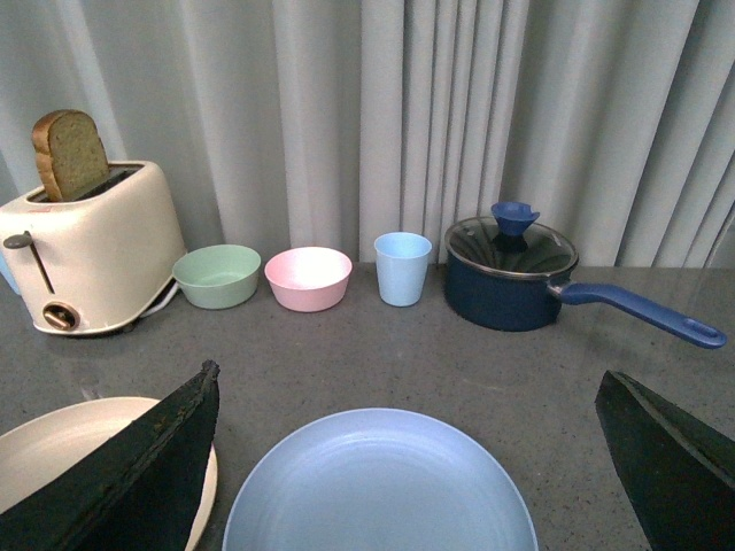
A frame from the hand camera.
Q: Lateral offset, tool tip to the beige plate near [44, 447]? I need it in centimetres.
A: left 29.3 centimetres
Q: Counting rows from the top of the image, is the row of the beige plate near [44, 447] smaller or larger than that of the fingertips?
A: larger
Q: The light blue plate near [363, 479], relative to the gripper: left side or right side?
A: left
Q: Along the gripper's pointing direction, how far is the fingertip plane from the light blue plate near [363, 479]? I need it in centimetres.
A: 17.5 centimetres
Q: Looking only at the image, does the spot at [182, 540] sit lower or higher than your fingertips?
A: lower
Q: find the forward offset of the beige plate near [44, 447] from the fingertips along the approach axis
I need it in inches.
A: 7.6 inches
